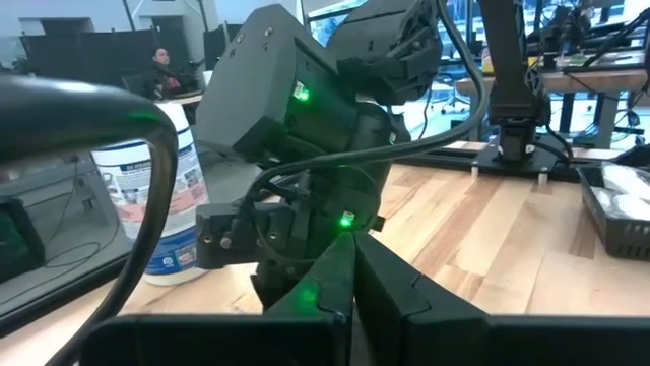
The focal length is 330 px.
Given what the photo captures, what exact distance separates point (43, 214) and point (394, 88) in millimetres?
3983

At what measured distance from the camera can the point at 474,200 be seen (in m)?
0.522

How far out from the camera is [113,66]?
3463mm

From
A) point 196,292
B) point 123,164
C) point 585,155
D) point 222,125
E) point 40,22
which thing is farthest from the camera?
point 40,22

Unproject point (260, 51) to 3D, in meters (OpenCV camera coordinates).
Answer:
(-0.034, -0.068, 0.165)

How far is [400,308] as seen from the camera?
60 millimetres

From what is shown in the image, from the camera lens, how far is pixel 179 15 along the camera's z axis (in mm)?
3972

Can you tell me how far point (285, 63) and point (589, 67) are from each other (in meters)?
2.018

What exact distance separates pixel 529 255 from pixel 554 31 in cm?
167.9

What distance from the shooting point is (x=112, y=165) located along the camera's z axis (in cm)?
35.1

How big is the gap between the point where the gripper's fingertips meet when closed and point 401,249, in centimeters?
33.4

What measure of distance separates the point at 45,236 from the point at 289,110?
343.3 cm

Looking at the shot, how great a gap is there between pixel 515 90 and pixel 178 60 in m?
4.268

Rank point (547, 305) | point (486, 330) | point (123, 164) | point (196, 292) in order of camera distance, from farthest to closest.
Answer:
1. point (196, 292)
2. point (123, 164)
3. point (547, 305)
4. point (486, 330)

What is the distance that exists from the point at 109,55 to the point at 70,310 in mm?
3948

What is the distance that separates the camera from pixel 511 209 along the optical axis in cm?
48.0

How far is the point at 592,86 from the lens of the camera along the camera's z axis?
1509mm

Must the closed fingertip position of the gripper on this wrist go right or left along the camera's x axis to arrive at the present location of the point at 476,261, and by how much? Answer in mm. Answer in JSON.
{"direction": "right", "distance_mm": 165}

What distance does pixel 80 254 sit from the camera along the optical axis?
7.782ft

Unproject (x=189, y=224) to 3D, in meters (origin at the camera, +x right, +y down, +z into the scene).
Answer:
(-0.165, 0.045, 0.394)

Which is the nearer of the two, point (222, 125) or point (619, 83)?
point (222, 125)

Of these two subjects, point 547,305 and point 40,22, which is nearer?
point 547,305

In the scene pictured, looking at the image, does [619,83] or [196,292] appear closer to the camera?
[196,292]

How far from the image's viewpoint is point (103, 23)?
135.53 inches

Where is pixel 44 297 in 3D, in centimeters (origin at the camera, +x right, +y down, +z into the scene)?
(-34.6, 13.6, 39.8)

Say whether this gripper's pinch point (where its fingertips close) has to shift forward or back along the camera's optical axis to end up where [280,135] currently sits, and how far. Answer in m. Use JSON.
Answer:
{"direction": "forward", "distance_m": 0.044}

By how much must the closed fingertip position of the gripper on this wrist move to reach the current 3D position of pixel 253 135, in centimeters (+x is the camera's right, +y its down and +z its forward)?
(-4.4, -4.2, 4.2)
